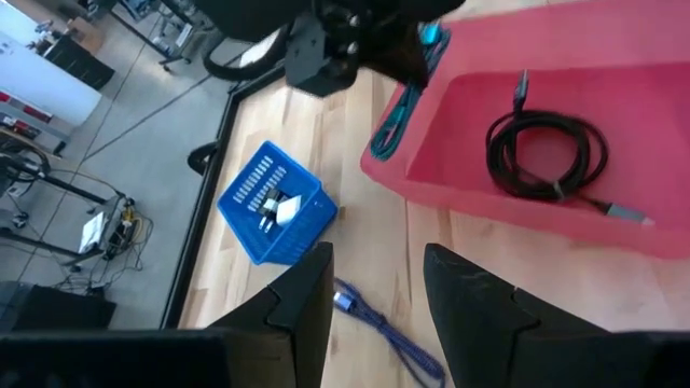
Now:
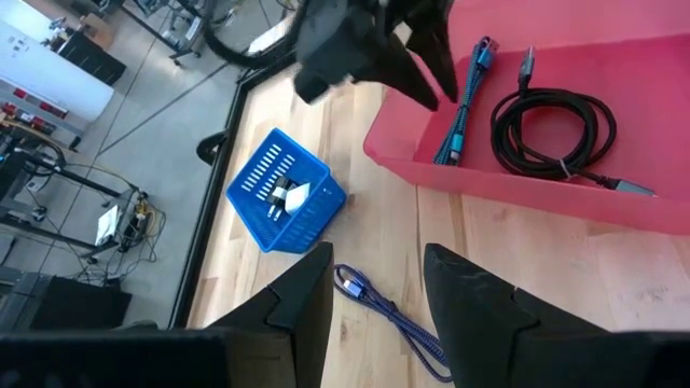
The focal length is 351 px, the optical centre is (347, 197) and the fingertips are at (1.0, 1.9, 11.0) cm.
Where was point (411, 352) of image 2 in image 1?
[400, 365]
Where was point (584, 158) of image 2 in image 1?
[578, 180]
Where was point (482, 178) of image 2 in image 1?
[473, 197]
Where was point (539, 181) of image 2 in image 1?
[530, 202]
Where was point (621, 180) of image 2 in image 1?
[613, 204]
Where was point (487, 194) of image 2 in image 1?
[477, 212]
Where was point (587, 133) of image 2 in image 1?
[580, 155]
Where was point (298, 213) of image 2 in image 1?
[289, 226]
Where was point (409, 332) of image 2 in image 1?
[398, 344]
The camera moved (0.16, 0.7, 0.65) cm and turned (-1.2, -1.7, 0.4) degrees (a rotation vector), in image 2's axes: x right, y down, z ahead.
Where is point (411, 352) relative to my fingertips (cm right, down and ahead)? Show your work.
In image 1: (400, 365)
Lens distortion: small
With the camera's turn undone = (400, 365) rotated by (1.2, 1.7, -0.4) degrees = (411, 356)
Parallax in y = 356 - 352 = 4 px, too small to triangulate
Estimated depth ~ 29.0 cm
Right of the camera ~ 5.3 cm
Down from the camera ~ 13.0 cm
Offset = (right, down, depth) - fingertips = (5.3, 13.0, 29.0) - (1.0, 1.9, 11.0) = (4.3, 11.1, 18.0) cm
Between the fingers? no
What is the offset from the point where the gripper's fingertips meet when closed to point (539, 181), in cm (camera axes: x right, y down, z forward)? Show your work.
In image 1: (530, 202)
Lens distortion: small
With the camera's turn undone = (530, 202) rotated by (1.2, 1.7, -0.4) degrees = (543, 193)
Parallax in y = 193 - 181 = 12 px
Pixels from centre = 193 - 197 = -4 px
Depth = (focal length * move down - pixels from centre * move ahead) / parallax = (351 * 0.7 - (-4) * 0.65) / 12 = (245.7 - (-2.6)) / 12 = 248.3 / 12 = 20.7 cm
Right of the camera = (x - centre x) * depth / focal length = (539 - 347) * 20.7 / 351 = 11.3 cm
Down from the camera = (y - centre y) * depth / focal length = (181 - 197) * 20.7 / 351 = -0.9 cm
Offset = (right, down, depth) - fingertips = (11.3, -0.9, 20.7) - (1.0, 1.9, 11.0) = (10.3, -2.8, 9.7) cm
Between the fingers? no
